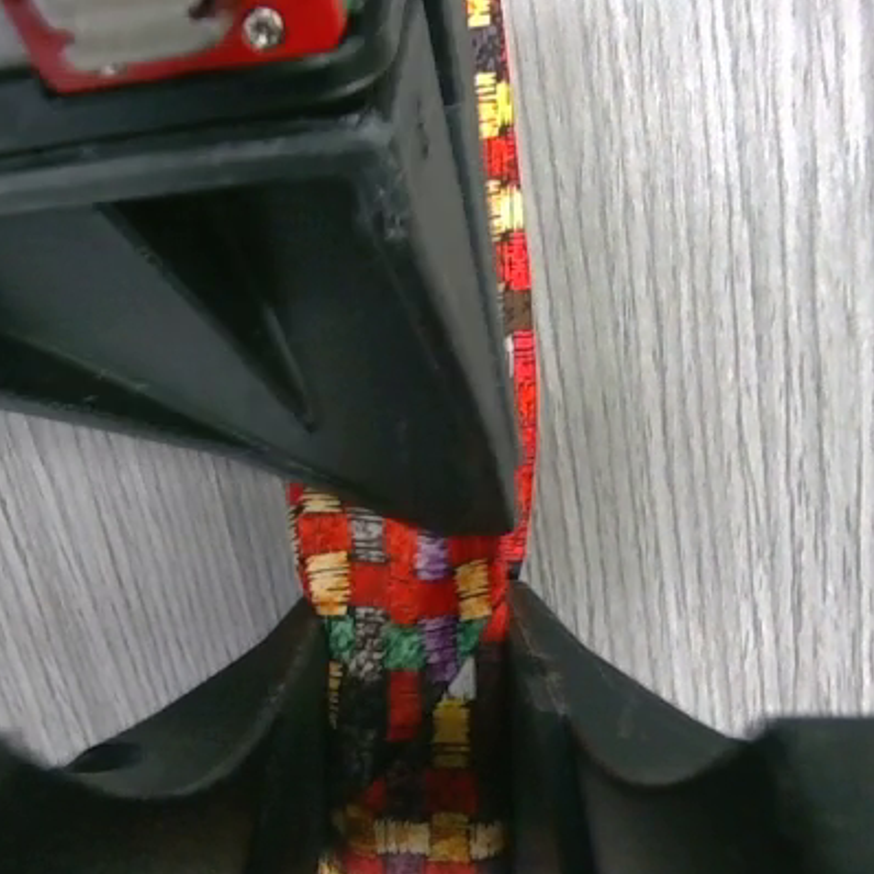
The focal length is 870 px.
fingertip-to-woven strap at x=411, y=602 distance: 1.2 in.
